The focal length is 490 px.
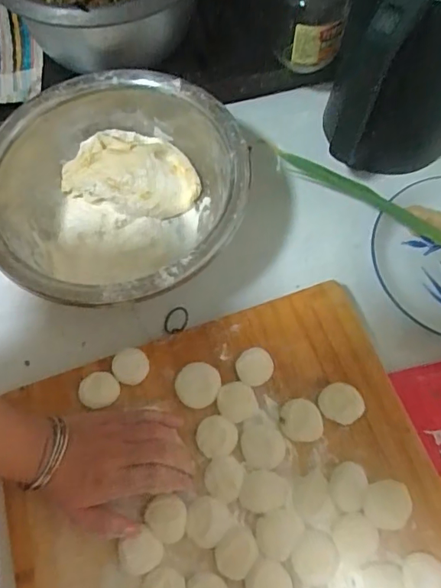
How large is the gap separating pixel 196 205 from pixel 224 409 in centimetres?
24.4

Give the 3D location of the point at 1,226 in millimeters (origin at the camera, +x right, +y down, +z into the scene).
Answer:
(-218, -67, 476)

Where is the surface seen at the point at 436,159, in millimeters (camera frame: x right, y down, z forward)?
(254, -160, 581)

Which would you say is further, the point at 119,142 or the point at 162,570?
the point at 119,142

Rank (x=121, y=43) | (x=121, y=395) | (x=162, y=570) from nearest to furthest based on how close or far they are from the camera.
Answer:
1. (x=162, y=570)
2. (x=121, y=395)
3. (x=121, y=43)

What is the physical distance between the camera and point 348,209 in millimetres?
555

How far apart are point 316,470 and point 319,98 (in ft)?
1.49

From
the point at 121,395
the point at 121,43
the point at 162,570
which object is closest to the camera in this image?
the point at 162,570

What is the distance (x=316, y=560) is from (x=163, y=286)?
0.26m

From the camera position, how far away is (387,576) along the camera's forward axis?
1.344 feet

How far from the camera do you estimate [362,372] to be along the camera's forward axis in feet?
1.54

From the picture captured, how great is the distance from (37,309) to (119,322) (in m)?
0.10

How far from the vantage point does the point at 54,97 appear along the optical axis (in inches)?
20.84

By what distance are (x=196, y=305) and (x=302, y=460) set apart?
19.1cm

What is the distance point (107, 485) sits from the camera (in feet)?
1.32

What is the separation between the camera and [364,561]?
1.358ft

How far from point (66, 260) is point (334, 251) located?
302 mm

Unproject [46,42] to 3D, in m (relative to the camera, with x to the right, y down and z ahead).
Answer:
(-0.205, -0.296, 0.552)

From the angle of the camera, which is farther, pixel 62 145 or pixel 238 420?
pixel 62 145

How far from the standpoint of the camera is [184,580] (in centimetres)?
41.2

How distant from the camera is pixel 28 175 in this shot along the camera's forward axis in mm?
545

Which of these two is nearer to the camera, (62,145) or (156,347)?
(156,347)

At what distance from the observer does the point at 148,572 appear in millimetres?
416
